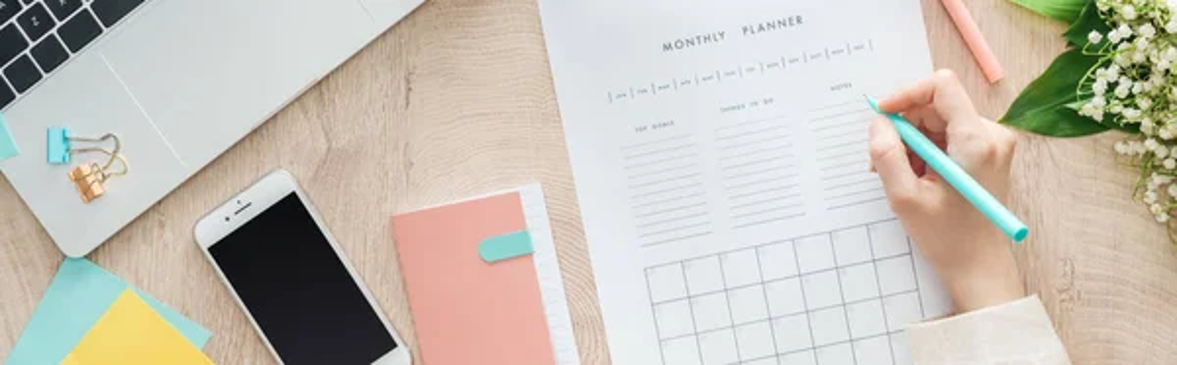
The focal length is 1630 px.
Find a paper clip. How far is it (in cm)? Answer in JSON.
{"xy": [67, 150], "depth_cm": 97.6}
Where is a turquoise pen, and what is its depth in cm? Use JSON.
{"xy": [956, 177], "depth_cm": 91.3}
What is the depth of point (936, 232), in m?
0.954
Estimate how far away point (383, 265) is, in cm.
100.4
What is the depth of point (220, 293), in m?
1.007
